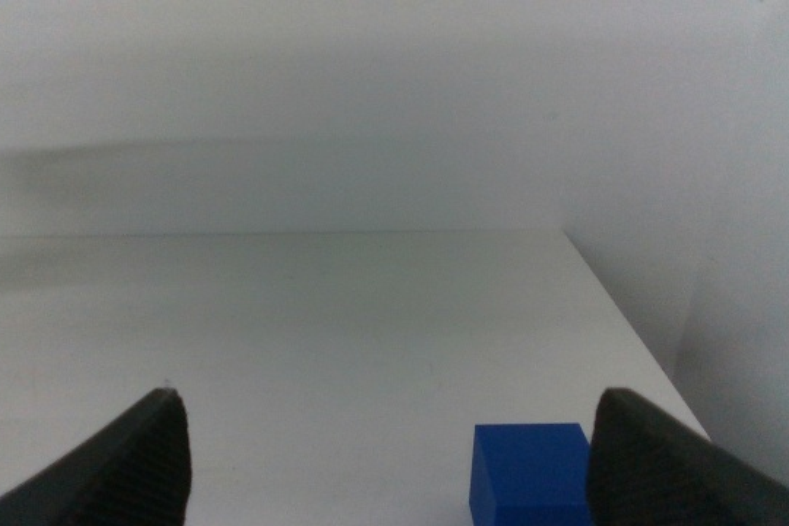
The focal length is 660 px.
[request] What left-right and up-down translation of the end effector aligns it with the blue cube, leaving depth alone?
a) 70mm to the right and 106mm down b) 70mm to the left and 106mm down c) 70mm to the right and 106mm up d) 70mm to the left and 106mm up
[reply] a
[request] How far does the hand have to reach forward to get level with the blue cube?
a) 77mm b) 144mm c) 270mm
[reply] b
